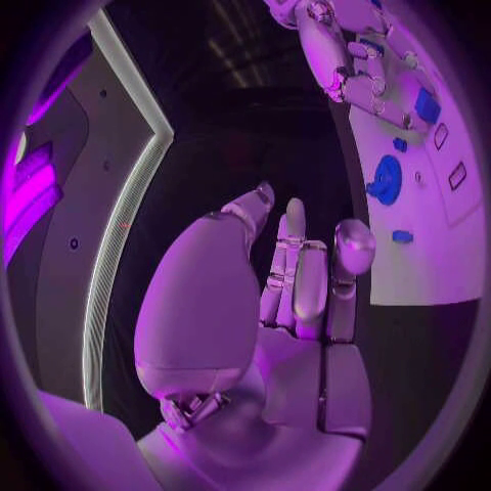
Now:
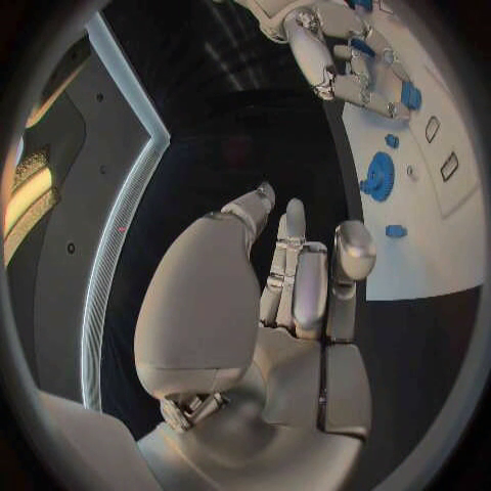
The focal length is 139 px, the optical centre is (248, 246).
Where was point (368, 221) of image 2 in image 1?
[375, 226]
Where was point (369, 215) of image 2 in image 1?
[376, 219]
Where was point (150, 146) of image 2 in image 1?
[154, 143]
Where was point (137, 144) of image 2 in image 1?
[140, 141]
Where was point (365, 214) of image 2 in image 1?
[371, 218]
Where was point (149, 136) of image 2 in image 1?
[153, 132]
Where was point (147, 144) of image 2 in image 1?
[151, 141]
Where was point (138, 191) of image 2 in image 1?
[141, 188]
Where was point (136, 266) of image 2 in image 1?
[138, 263]
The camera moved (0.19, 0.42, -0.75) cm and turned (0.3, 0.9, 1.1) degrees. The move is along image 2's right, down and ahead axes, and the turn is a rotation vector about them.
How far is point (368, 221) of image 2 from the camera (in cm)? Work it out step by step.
Match in image 1: (375, 226)
Lens distortion: too large to triangulate
Depth ≈ 20.3 cm
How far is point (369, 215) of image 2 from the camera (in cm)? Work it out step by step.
Match in image 1: (376, 219)
Lens distortion: too large to triangulate
Depth ≈ 19.9 cm
